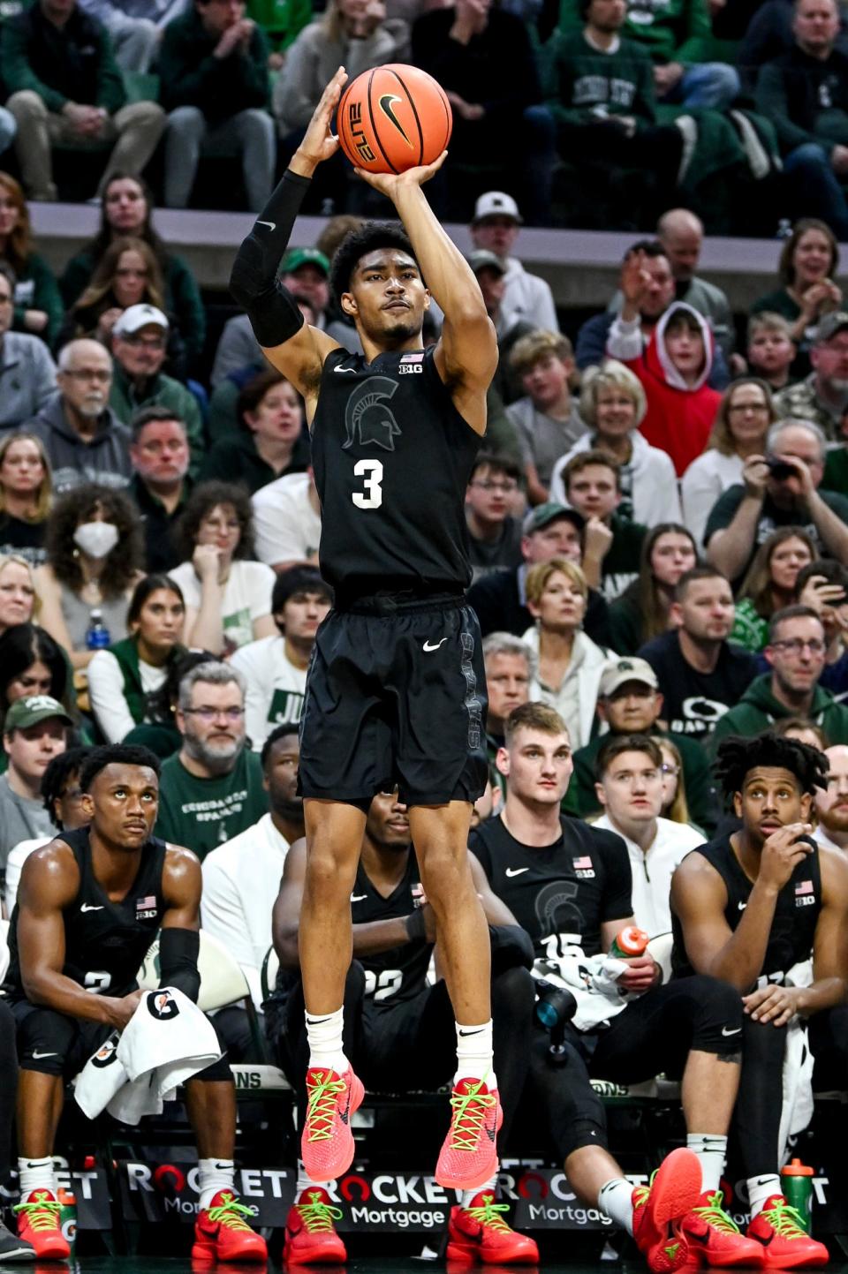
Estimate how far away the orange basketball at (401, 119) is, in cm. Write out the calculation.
Endpoints: (335, 120), (452, 120)
Actual size ≈ 28.0 cm
Apparent size = 452 - 335 = 117 px
Focal length ≈ 4280 px
Distance from the camera = focal length × actual size / apparent size = 4280 × 28.0 / 117 = 1024.3 cm
